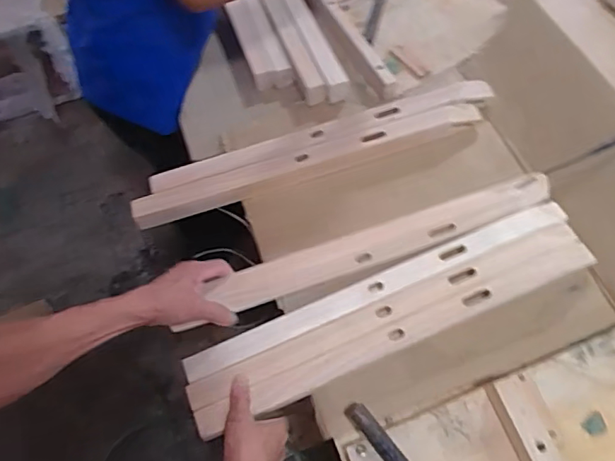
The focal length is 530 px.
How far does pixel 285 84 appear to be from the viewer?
91.8 centimetres

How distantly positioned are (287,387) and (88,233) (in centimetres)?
128.8

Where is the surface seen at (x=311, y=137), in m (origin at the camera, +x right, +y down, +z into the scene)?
(0.006, -0.143, 0.817)

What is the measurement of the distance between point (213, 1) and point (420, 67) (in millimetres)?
384

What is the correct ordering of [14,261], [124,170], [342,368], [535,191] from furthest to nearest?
[124,170] → [14,261] → [535,191] → [342,368]

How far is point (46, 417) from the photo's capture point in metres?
1.427

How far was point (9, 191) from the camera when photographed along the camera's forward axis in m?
1.846

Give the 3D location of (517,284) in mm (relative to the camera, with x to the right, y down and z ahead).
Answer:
(269, 69, 680)

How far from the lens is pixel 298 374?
0.663 m

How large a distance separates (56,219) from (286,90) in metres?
1.204

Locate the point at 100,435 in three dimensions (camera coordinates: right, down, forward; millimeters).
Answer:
(-554, 549, 1421)

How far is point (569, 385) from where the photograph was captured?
630mm

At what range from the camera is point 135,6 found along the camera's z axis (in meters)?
0.779

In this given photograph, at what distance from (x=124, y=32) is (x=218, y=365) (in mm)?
528

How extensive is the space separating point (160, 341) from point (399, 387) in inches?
40.08

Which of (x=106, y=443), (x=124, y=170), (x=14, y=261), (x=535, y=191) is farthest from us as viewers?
(x=124, y=170)

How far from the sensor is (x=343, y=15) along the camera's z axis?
37.93 inches

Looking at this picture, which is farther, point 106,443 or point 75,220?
point 75,220

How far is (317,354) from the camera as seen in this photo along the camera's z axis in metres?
0.671

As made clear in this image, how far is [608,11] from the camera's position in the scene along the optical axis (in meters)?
0.838

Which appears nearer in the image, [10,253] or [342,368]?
[342,368]

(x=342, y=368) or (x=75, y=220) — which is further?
(x=75, y=220)

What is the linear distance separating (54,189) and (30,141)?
18.0 cm
